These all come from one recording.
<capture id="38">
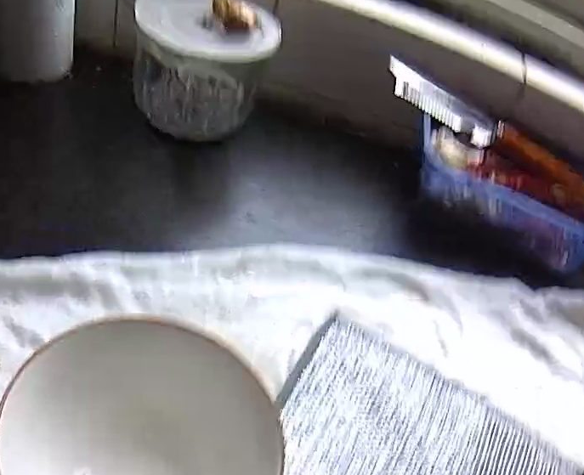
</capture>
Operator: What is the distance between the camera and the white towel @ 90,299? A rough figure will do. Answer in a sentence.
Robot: Its depth is about 34 centimetres.
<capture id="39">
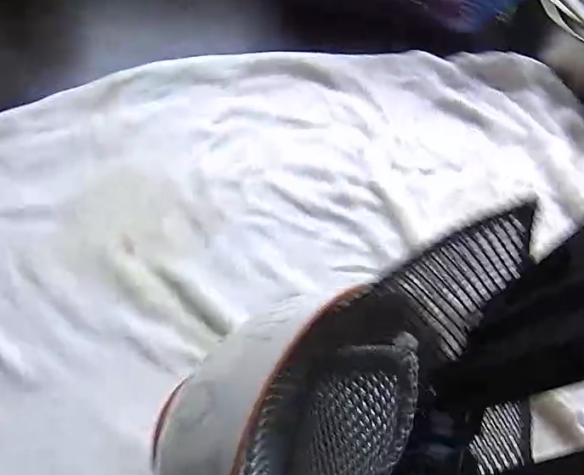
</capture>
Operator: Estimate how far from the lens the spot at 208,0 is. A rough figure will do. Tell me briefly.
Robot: Estimated at 38 centimetres.
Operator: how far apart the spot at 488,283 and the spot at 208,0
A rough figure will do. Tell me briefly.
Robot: Looks like 28 centimetres.
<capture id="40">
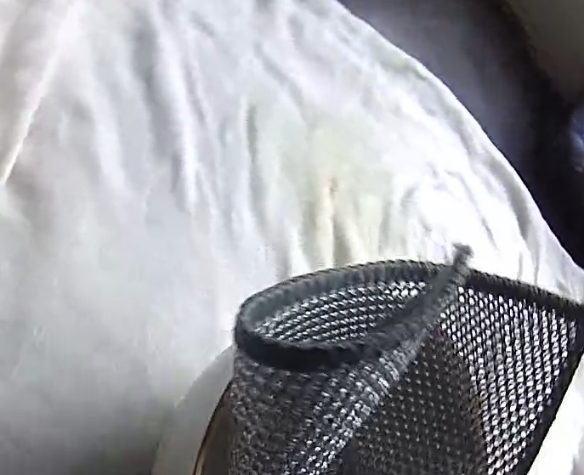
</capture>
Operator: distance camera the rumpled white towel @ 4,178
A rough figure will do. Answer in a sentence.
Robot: The camera is 16 centimetres from the rumpled white towel @ 4,178.
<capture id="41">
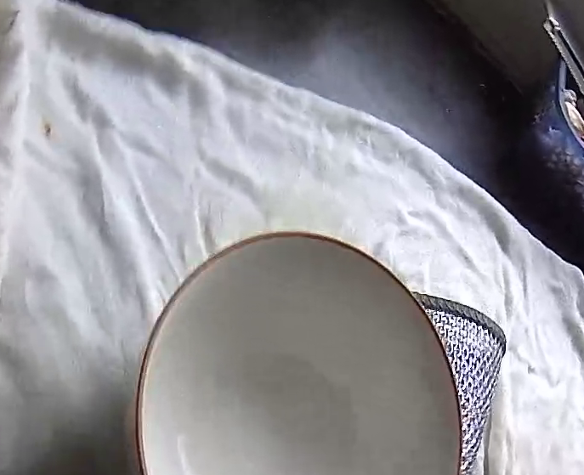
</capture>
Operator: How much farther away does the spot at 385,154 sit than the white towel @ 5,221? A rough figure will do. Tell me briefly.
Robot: Roughly 14 centimetres farther from the camera.
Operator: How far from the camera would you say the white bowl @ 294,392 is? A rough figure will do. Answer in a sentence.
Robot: Its depth is about 19 centimetres.
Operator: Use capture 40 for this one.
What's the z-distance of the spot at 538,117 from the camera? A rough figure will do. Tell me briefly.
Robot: About 43 centimetres.
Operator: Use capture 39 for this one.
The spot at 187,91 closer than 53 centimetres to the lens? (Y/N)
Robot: Y
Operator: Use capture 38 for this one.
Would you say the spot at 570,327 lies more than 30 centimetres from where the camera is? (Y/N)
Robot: Y
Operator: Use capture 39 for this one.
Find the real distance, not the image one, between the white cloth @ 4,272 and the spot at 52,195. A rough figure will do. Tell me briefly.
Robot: roughly 4 centimetres
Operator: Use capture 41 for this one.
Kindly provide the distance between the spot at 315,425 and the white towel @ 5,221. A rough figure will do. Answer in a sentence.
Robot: They're about 12 centimetres apart.
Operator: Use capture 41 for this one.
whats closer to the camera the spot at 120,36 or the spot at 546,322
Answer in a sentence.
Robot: The nearer one is the spot at 120,36.
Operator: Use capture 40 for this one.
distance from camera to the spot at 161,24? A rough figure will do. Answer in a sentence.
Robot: That's 22 centimetres.
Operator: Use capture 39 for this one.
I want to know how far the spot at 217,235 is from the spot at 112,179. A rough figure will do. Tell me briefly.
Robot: approx 5 centimetres
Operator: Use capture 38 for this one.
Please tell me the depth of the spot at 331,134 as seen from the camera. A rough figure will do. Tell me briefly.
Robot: Looks like 51 centimetres.
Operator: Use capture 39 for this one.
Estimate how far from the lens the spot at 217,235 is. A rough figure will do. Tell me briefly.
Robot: Depth: 28 centimetres.
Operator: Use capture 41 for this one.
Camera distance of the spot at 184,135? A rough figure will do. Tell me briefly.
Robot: 26 centimetres, roughly.
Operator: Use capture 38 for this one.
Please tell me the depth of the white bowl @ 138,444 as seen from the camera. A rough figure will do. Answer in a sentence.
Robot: It's about 26 centimetres away.
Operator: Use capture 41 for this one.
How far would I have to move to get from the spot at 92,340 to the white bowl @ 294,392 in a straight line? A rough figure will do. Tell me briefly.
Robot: Close to 7 centimetres.
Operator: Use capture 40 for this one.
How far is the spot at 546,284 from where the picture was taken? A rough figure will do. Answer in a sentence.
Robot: That's 37 centimetres.
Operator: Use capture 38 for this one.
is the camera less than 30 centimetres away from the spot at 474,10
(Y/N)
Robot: N
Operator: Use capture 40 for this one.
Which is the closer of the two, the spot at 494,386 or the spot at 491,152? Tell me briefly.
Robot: Should be the spot at 494,386.
